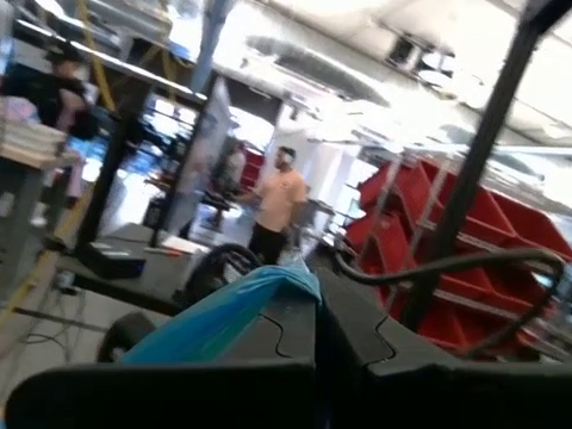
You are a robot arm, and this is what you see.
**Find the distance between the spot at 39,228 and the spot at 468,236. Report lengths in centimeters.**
266.2 centimeters

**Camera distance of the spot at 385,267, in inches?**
85.0 inches

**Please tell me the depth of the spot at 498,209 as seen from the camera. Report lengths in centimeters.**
213.8 centimeters

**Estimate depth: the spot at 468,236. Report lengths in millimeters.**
2023 millimeters

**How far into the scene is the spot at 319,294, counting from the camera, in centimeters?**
8.4 centimeters

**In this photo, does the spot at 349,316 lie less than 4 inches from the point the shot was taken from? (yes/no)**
yes

